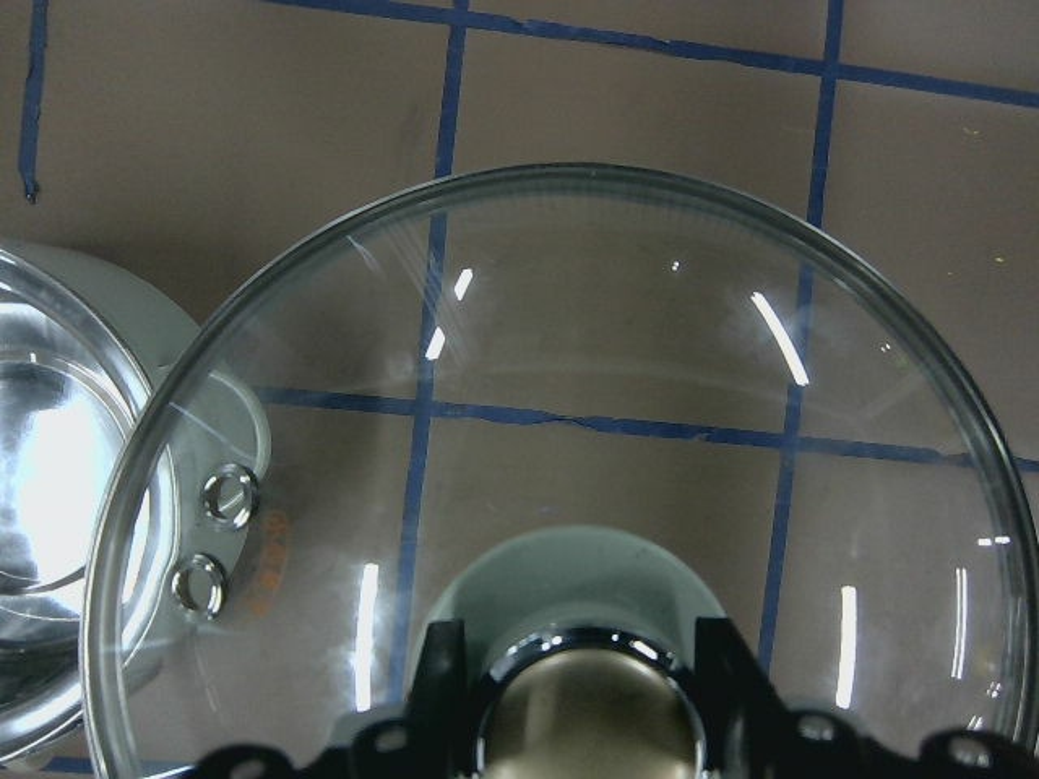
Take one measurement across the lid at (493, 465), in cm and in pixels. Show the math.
Physical span ≈ 22.7 cm
Edges: (118, 477), (1006, 449)
Apparent span = √((1006 - 118)² + (477 - 449)²) = 888 px
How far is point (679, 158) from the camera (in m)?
0.470
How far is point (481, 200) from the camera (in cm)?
20.2
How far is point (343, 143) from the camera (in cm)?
45.2
